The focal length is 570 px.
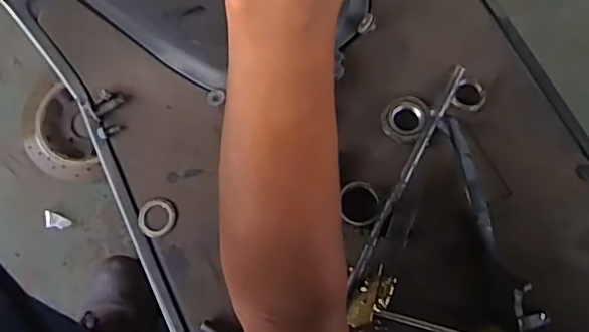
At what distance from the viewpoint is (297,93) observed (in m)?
0.239

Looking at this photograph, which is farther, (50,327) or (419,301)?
(50,327)

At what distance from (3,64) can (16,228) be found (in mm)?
307

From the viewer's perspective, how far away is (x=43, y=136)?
0.981 m

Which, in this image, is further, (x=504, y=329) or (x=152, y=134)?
(x=152, y=134)

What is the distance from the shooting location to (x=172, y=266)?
0.516m

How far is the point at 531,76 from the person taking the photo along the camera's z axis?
544 millimetres

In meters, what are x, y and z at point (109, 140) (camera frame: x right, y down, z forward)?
(-0.181, -0.025, 0.554)

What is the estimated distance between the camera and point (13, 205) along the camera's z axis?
38.45 inches

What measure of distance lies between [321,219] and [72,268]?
74.3cm

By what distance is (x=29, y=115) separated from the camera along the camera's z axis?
3.247ft

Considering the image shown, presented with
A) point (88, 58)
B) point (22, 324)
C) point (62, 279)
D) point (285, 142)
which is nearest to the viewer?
point (285, 142)

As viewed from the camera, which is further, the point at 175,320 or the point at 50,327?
the point at 50,327

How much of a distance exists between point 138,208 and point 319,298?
0.246 meters

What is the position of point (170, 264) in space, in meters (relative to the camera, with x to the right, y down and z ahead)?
(-0.113, 0.089, 0.516)

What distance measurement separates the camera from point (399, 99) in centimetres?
52.8

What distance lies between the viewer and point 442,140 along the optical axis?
507 millimetres

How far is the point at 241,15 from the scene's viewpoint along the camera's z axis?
0.211 meters

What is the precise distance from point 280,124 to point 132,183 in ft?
1.071

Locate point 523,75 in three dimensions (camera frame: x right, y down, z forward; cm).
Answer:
(21.8, -8.6, 54.1)

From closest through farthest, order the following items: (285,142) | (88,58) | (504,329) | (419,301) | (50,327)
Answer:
(285,142)
(504,329)
(419,301)
(88,58)
(50,327)

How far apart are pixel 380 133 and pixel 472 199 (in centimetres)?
10.2

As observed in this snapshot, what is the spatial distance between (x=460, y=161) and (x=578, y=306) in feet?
0.489
